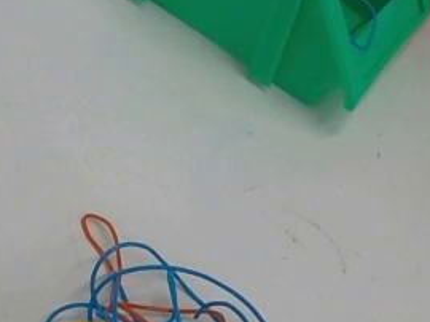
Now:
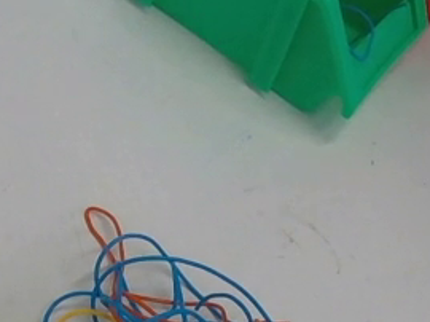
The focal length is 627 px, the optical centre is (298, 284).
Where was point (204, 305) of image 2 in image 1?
[205, 312]
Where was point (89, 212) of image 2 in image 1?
[86, 219]
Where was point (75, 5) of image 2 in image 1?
[68, 4]
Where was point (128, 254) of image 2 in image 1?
[125, 263]
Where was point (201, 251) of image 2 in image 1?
[200, 257]
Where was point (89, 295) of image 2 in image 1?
[86, 307]
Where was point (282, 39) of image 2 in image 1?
[280, 31]
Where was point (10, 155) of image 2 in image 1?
[4, 164]
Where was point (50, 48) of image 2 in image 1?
[43, 50]
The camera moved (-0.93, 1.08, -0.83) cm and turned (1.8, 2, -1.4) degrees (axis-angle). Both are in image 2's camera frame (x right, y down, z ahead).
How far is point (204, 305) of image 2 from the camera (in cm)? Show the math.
Same point in image 1: (205, 312)
Lens distortion: small
Without the rotation = (205, 312) rotated by (-1.8, -2, 1.4) degrees = (181, 329)
Disparity in y = 329 − 305 = 24 px
Pixels from centre = 329 − 284 = 45 px
Depth = (focal length × move down − pixels from centre × move ahead) ÷ disparity = (627 × 1.08 − 45 × (-0.83)) ÷ 24 = (677.16 − (-37.35)) ÷ 24 = 714.51 ÷ 24 = 29.8 cm
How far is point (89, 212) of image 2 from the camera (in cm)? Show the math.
Same point in image 1: (86, 219)
Lens distortion: small
Without the rotation = (86, 219) rotated by (-1.8, -2, 1.4) degrees = (63, 233)
Disparity in x = 63 − 89 = -26 px
Pixels from centre = 63 − 298 = -235 px
Depth = (focal length × move right − pixels from centre × move ahead) ÷ disparity = (627 × (-0.93) − (-235) × (-0.83)) ÷ (-26) = (-583.11 − 195.05) ÷ (-26) = -778.16 ÷ (-26) = 29.9 cm
